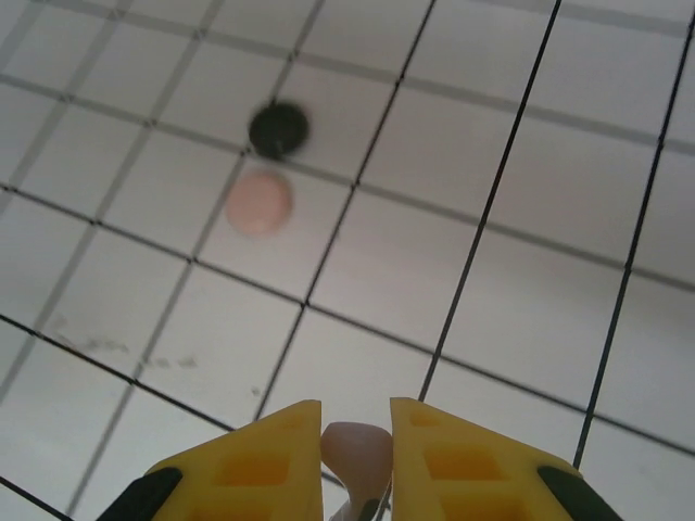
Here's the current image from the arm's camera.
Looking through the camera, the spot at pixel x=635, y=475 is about 25.3cm away.
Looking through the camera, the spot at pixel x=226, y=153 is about 36.0cm away.
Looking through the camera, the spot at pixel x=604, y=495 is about 25.3cm away.
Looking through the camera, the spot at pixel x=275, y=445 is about 7.1cm away.
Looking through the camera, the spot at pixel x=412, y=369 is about 29.0cm away.
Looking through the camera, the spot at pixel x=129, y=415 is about 31.1cm away.
